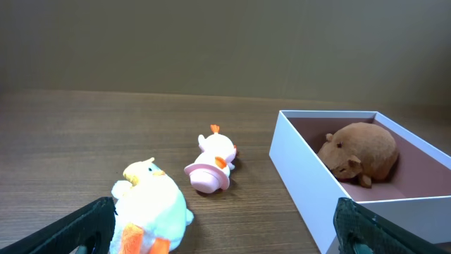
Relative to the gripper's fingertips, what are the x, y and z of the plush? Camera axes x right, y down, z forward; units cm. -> (19.2, -0.2, 23.1)
